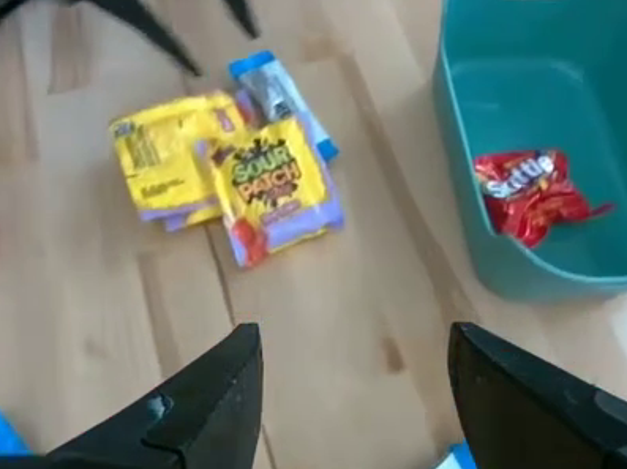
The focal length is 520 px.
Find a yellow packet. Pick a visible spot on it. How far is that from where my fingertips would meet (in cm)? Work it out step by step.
Where the fingertips would meet: pixel (371, 351), depth ≈ 10.9 cm
Yellow packet: pixel (157, 135), depth ≈ 30.8 cm
Ahead = object depth - fingertip depth = 30.8 - 10.9 = 19.9 cm
Right of the fingertips ≈ -11.0 cm
Down from the fingertips ≈ -9.6 cm
Straight-line distance = √(ahead² + right² + down²) = √(19.9² + (-11.0)² + (-9.6)²) = 24.7 cm
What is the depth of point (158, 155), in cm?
30.6
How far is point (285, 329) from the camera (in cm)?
29.6
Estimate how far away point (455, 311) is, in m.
0.308
